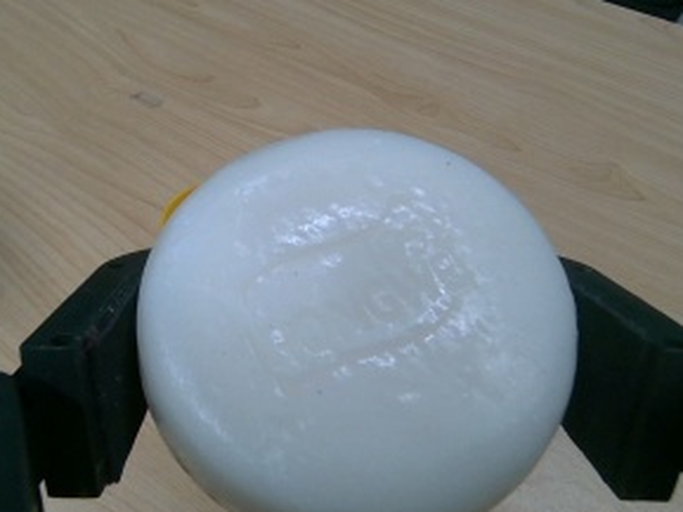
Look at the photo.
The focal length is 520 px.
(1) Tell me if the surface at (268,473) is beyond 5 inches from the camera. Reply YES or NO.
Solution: NO
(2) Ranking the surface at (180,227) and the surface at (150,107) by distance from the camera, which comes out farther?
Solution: surface at (150,107)
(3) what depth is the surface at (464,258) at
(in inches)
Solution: 3.0
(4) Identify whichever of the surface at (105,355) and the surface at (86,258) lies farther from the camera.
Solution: surface at (86,258)
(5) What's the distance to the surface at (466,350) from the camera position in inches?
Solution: 2.8
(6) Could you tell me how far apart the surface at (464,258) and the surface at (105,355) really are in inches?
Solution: 2.1
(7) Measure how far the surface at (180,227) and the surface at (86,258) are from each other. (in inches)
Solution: 7.9
